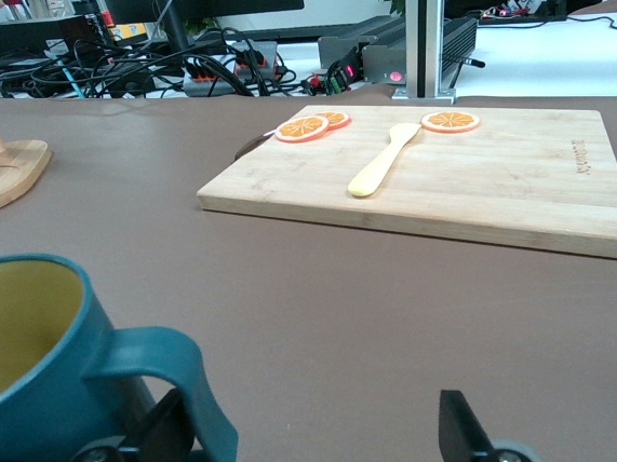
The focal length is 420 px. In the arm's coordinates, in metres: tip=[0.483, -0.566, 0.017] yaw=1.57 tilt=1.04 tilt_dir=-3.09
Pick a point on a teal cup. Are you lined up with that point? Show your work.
Teal cup: at (71, 391)
Going straight down, the gripper lands at: (324, 450)
Gap right in the picture ≈ -0.056 m
Gap up in the picture ≈ -0.029 m, after correcting for the viewing angle (in raw pixels, the point is above the landing spot)
Picture right, in the arm's axes = (cos(yaw), sin(yaw)) = (cos(1.57), sin(1.57)) = (0.001, 1.000)
Picture up, in the arm's axes = (-sin(yaw), cos(yaw)) = (-1.000, 0.001)
Move = gap right × picture right + gap up × picture up = -0.056 × (0.001, 1.000) + (-0.029) × (-1.000, 0.001) = (0.029, -0.056) m
Goal = tip + move = (0.483, -0.566) + (0.029, -0.056) = (0.512, -0.622) m
Length of the move = √(0.029² + (-0.056)²) = 0.063 m
Lined up (within 0.02 m)? 0.063 ≥ 0.02, so no
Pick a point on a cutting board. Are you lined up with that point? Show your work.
Cutting board: at (530, 180)
Going straight down, the gripper lands at: (324, 450)
Gap right in the picture ≈ 0.156 m
Gap up in the picture ≈ 0.196 m
Picture right, in the arm's axes = (cos(yaw), sin(yaw)) = (cos(1.57), sin(1.57)) = (0.001, 1.000)
Picture up, in the arm's axes = (-sin(yaw), cos(yaw)) = (-1.000, 0.001)
Move = gap right × picture right + gap up × picture up = 0.156 × (0.001, 1.000) + 0.196 × (-1.000, 0.001) = (-0.196, 0.156) m
Goal = tip + move = (0.483, -0.566) + (-0.196, 0.156) = (0.287, -0.410) m
Length of the move = √((-0.196)² + 0.156²) = 0.251 m
Lined up (within 0.02 m)? 0.251 ≥ 0.02, so no
